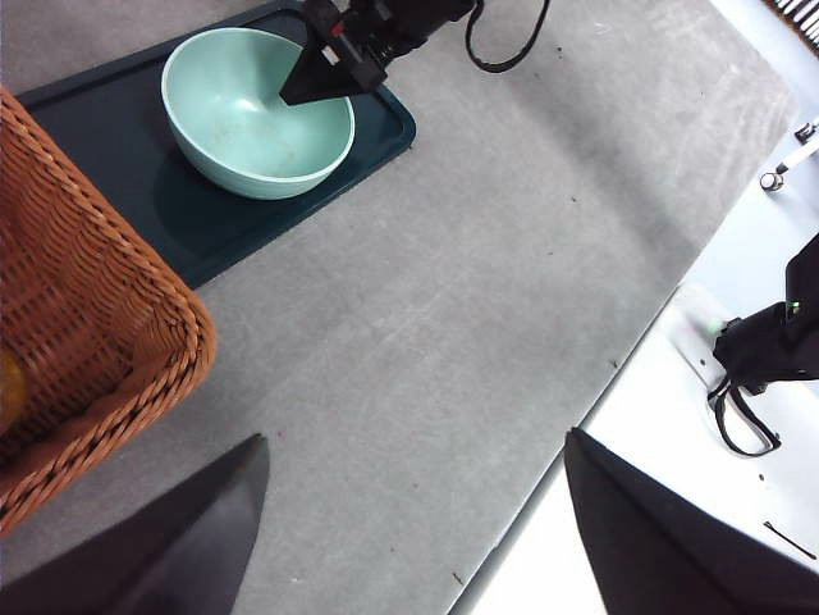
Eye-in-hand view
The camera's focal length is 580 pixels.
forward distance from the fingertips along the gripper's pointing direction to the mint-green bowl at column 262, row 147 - 334 mm
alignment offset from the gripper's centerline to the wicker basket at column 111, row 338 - Left 173 mm and down 60 mm
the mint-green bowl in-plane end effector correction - Left 115 mm and up 32 mm
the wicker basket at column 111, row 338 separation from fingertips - 268 mm
